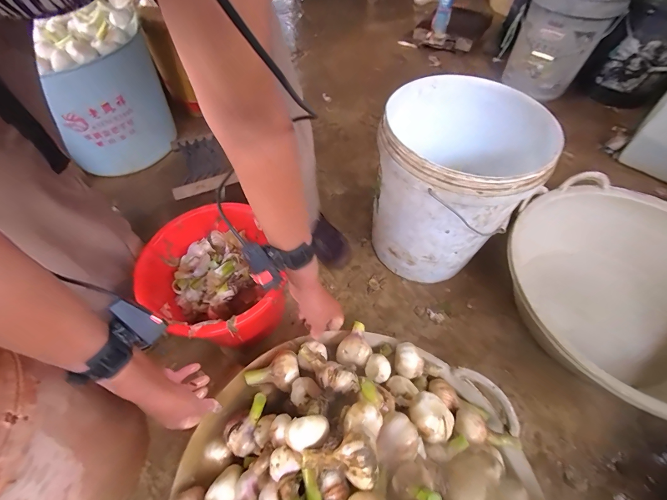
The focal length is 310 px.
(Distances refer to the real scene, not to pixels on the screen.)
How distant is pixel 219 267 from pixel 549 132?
2.309 feet

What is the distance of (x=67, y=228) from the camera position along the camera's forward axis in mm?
473

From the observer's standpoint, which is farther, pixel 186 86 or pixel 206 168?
pixel 186 86

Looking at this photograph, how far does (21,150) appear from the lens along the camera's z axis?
40.0 centimetres

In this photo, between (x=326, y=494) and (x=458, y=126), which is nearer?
(x=326, y=494)

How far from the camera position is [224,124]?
0.980 feet

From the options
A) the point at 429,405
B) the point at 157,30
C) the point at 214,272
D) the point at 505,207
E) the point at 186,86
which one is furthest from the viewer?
the point at 186,86

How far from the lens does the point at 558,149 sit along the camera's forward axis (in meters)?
0.54

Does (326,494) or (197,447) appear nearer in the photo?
(326,494)

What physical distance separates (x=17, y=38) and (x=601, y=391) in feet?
3.76

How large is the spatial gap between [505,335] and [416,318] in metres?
0.20

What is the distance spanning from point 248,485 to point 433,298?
57.1 cm

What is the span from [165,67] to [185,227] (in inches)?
33.09

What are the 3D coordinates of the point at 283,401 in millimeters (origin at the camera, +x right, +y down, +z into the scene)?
(-83, 251, 508)

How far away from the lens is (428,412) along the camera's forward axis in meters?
0.41

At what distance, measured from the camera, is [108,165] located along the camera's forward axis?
102.7cm

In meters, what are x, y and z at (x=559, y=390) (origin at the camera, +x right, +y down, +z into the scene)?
(0.482, 0.301, 0.654)

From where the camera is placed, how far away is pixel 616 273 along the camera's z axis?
76.6 cm

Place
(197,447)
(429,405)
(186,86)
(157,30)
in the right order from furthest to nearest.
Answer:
(186,86), (157,30), (197,447), (429,405)

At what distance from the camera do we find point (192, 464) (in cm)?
46.1

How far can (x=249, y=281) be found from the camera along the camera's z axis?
2.225 ft

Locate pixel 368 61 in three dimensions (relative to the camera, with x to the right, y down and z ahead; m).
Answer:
(0.193, -1.037, 1.681)

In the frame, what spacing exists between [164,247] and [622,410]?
992 millimetres
